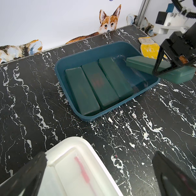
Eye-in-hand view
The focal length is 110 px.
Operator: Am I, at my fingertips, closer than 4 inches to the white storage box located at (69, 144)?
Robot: No.
